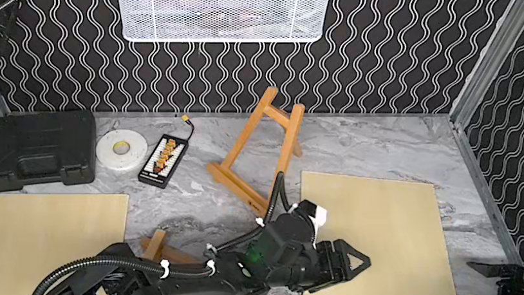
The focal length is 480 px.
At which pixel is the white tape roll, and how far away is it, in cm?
(121, 151), 115.2 cm
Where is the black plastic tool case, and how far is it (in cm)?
(27, 150), 108.2 cm
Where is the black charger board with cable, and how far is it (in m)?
(158, 170), 1.098 m
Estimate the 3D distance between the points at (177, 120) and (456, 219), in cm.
69.1
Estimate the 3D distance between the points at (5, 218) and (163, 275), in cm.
62.9
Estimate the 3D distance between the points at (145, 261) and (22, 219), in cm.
59.6
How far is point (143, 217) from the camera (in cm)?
104.4
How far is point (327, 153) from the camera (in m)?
1.16
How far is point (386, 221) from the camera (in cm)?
103.3
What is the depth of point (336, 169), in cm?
112.6
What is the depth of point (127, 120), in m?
1.23
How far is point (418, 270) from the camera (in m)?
0.96
